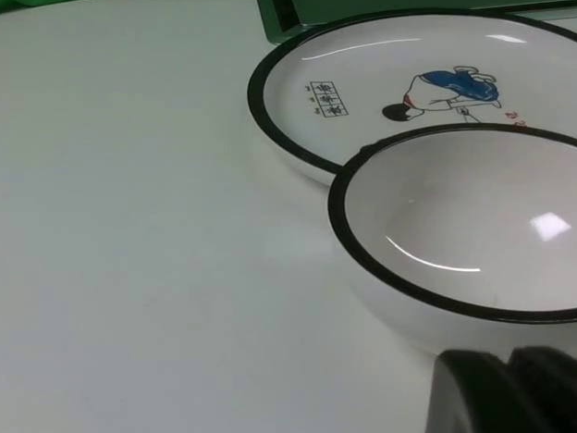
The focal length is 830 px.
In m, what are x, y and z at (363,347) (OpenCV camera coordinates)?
(0.027, 0.048, 0.315)

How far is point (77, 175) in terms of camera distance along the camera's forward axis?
409 mm

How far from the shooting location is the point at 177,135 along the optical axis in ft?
1.440

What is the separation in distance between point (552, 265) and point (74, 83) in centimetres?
29.6

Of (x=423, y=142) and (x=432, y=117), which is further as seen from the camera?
(x=432, y=117)

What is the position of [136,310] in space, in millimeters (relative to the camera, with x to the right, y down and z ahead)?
(-61, 38, 331)

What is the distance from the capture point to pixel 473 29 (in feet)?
1.603

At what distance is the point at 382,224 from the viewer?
12.38 inches

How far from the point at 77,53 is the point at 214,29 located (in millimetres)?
92

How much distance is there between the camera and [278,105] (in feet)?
1.429

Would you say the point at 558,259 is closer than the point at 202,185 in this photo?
Yes

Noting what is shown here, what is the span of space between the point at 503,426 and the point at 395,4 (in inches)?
19.19

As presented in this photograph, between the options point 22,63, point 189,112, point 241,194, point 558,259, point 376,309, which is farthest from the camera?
point 22,63

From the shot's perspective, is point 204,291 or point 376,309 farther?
point 204,291

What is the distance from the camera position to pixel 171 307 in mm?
333

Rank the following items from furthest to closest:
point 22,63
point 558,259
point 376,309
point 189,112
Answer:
point 22,63 > point 189,112 > point 558,259 > point 376,309

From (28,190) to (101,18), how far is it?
0.205m

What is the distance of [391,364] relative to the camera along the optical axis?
0.309 meters

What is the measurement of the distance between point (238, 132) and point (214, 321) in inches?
5.58

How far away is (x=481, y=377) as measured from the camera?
110 millimetres

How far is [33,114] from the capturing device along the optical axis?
0.460 m

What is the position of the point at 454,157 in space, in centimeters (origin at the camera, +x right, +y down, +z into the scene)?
(6.3, -2.3, 33.5)

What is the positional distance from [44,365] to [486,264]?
0.169 meters
